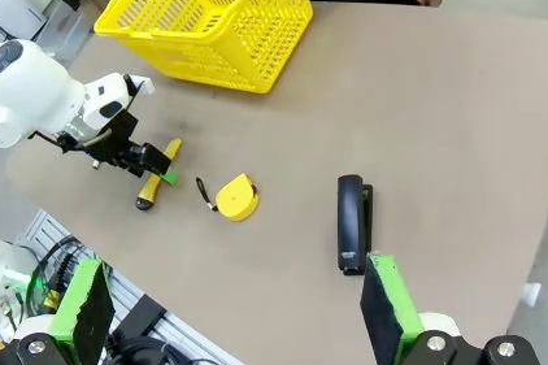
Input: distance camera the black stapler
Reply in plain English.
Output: Its depth is about 52.5 centimeters.
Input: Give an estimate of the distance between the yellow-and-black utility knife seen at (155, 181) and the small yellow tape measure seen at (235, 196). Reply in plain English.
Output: Straight line: 18.3 centimeters.
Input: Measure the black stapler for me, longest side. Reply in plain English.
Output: Best guess, 11.9 centimeters.
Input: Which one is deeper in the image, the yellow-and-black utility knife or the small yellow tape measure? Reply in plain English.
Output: The yellow-and-black utility knife, by depth.
